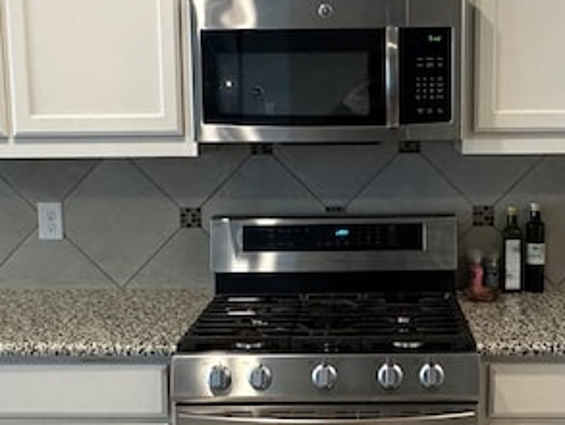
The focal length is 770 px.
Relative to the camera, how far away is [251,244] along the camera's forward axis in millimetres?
2363

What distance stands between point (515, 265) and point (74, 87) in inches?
54.3

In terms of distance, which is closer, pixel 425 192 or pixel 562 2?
pixel 562 2

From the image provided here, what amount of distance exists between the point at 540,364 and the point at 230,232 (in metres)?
0.99

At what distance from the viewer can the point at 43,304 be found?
2387 mm

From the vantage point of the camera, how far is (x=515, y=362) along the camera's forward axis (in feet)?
6.13

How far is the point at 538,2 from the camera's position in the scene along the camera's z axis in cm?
198

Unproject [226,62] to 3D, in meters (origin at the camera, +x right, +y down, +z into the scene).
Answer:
(-0.14, -0.39, 2.04)

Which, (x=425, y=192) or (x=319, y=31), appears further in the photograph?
(x=425, y=192)

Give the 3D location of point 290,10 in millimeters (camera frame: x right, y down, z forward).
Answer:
(23, -524, 1997)

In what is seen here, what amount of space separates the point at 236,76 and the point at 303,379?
2.63ft

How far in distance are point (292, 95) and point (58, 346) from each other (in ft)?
2.84

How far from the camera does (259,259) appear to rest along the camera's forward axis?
236 centimetres

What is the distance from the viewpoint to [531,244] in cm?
229

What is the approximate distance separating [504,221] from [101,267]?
4.24 ft

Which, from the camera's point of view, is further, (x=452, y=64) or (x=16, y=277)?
(x=16, y=277)

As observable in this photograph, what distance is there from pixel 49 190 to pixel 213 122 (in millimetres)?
743

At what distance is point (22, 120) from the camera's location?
219 cm

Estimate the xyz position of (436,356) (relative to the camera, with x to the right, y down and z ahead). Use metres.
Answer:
(0.37, 0.34, 1.81)

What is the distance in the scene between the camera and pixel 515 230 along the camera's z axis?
230 centimetres

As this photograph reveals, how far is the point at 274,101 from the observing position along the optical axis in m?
2.04
